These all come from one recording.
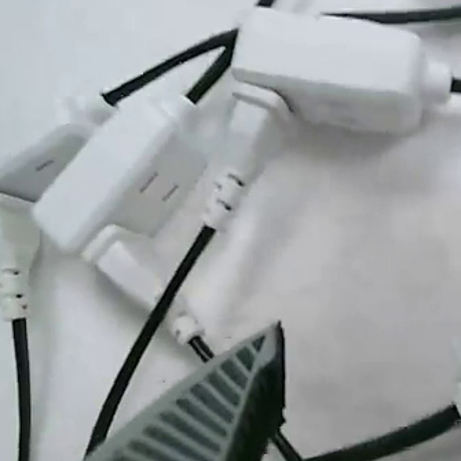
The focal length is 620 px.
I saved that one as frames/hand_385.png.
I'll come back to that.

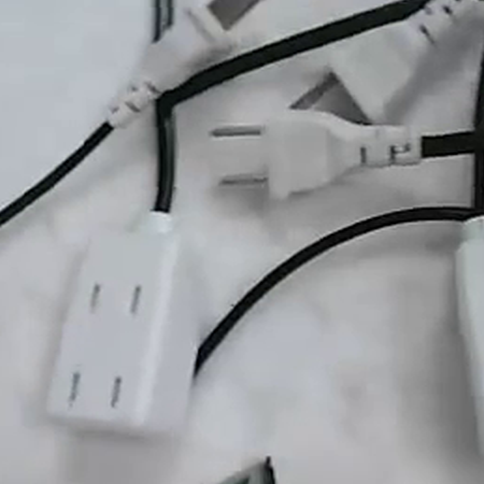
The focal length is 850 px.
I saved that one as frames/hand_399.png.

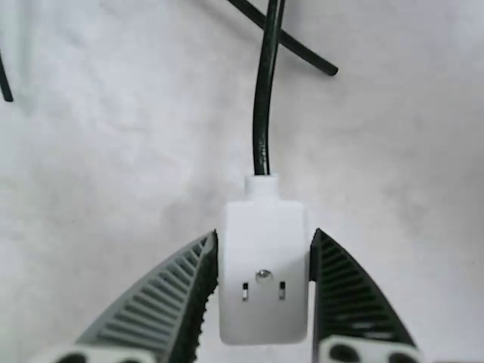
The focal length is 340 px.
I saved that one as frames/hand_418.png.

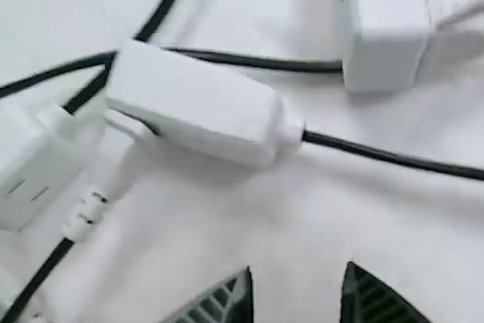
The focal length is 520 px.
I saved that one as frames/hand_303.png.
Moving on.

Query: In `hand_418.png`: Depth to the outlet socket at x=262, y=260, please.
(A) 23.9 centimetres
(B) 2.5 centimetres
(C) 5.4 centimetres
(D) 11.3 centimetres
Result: (D) 11.3 centimetres
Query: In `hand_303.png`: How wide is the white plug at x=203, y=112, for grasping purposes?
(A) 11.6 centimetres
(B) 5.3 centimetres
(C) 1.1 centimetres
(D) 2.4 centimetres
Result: (D) 2.4 centimetres
